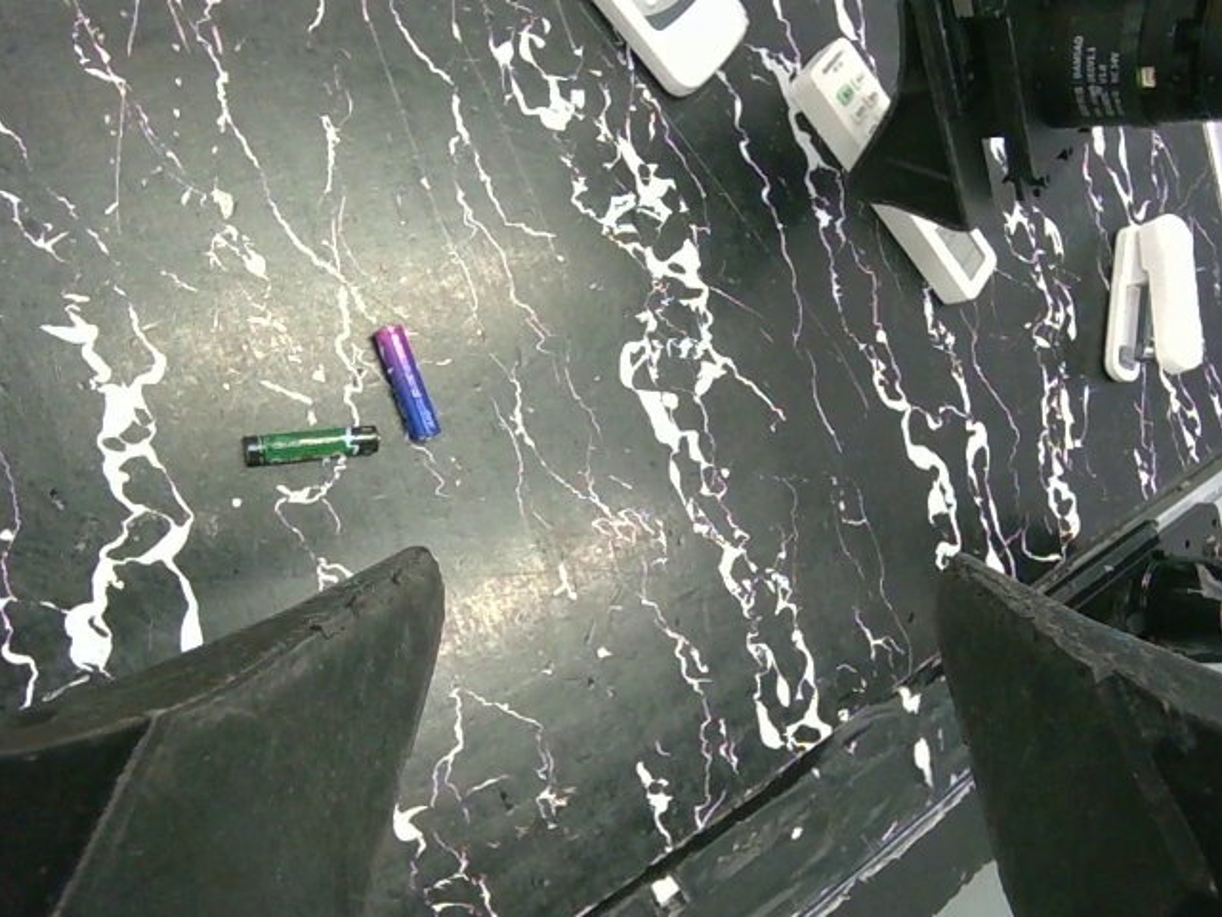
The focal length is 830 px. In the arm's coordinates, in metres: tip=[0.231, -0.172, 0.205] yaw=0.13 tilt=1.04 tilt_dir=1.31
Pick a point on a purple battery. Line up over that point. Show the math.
Purple battery: pixel (390, 339)
Where the gripper would land: (412, 532)
Error right in the image: about -0.011 m
Error up in the image: about 0.070 m
Image right, in the arm's axes = (cos(yaw), sin(yaw)) = (cos(0.13), sin(0.13)) = (0.992, 0.130)
Image up, in the arm's axes = (-sin(yaw), cos(yaw)) = (-0.130, 0.992)
Move = error right * image right + error up * image up = -0.011 * (0.992, 0.130) + 0.070 * (-0.130, 0.992) = (-0.020, 0.068) m
New position = tip + move = (0.231, -0.172) + (-0.020, 0.068) = (0.211, -0.104) m
Distance to move = sqrt((-0.020)^2 + 0.068^2) = 0.071 m
Lined up before moving (within 0.02 m)? 0.071 >= 0.02, so no
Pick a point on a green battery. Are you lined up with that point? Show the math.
Green battery: pixel (346, 440)
Where the gripper would land: (412, 532)
Error right in the image: about -0.025 m
Error up in the image: about 0.034 m
Image right, in the arm's axes = (cos(yaw), sin(yaw)) = (cos(0.13), sin(0.13)) = (0.992, 0.130)
Image up, in the arm's axes = (-sin(yaw), cos(yaw)) = (-0.130, 0.992)
Move = error right * image right + error up * image up = -0.025 * (0.992, 0.130) + 0.034 * (-0.130, 0.992) = (-0.029, 0.030) m
New position = tip + move = (0.231, -0.172) + (-0.029, 0.030) = (0.202, -0.142) m
Distance to move = sqrt((-0.029)^2 + 0.030^2) = 0.042 m
Lined up (within 0.02 m)? 0.042 >= 0.02, so no
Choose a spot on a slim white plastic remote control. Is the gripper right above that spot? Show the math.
Slim white plastic remote control: pixel (676, 48)
Where the gripper would land: (412, 532)
Error right in the image: about 0.102 m
Error up in the image: about 0.209 m
Image right, in the arm's axes = (cos(yaw), sin(yaw)) = (cos(0.13), sin(0.13)) = (0.992, 0.130)
Image up, in the arm's axes = (-sin(yaw), cos(yaw)) = (-0.130, 0.992)
Move = error right * image right + error up * image up = 0.102 * (0.992, 0.130) + 0.209 * (-0.130, 0.992) = (0.074, 0.221) m
New position = tip + move = (0.231, -0.172) + (0.074, 0.221) = (0.305, 0.049) m
Distance to move = sqrt(0.074^2 + 0.221^2) = 0.233 m
Lined up (within 0.02 m)? 0.233 >= 0.02, so no
